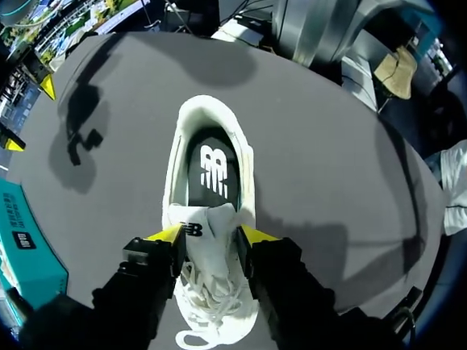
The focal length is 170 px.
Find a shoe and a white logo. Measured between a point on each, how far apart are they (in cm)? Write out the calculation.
Shoe: pixel (210, 196), depth ≈ 19.2 cm
White logo: pixel (213, 160), depth ≈ 19.6 cm
Offset across the image ≈ 4.1 cm
Depth offset = 19.6 - 19.2 = 0.4 cm
Total distance = sqrt(offset across the image^2 + depth offset^2) = sqrt(4.1^2 + 0.4^2) = 4.1 cm
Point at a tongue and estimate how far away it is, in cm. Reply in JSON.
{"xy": [210, 225], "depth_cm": 11.8}
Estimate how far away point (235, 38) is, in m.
0.60
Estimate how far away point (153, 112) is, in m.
0.27
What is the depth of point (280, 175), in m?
0.23
